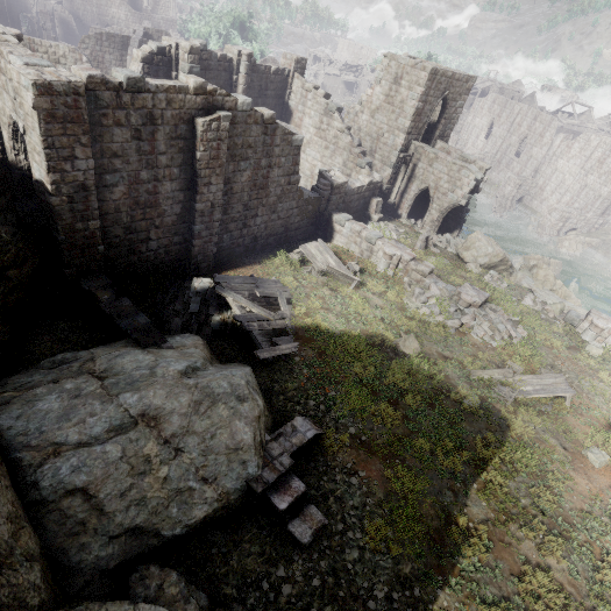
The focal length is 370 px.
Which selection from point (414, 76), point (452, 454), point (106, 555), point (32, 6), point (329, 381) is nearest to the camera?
point (106, 555)

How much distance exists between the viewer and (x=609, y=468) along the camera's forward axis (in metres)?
12.3

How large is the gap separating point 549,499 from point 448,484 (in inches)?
118

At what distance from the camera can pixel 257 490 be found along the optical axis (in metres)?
8.43

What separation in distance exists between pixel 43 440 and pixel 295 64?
27.7 meters

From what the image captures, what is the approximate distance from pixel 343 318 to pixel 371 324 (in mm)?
1292

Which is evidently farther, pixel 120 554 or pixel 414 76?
pixel 414 76

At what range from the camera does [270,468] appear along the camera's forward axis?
894 cm

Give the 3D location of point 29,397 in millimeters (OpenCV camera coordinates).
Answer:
(-6462, 2163, 8393)

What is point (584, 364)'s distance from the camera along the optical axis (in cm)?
1729

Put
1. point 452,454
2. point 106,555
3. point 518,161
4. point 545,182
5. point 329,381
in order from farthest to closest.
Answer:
point 518,161
point 545,182
point 329,381
point 452,454
point 106,555

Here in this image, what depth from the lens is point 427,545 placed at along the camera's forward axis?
902 centimetres

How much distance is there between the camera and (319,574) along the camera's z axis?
26.2ft

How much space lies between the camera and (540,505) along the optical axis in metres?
10.6

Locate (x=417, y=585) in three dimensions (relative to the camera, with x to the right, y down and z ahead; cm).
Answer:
(252, 636, 821)

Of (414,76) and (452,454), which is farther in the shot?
(414,76)

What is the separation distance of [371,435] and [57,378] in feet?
29.4

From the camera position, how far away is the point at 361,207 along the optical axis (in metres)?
25.9

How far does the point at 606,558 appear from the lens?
9712mm

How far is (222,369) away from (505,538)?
8.71 metres

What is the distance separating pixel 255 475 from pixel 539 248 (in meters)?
42.1

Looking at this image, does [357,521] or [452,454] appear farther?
[452,454]

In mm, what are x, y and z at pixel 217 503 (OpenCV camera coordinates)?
(-2011, 4487, 8140)
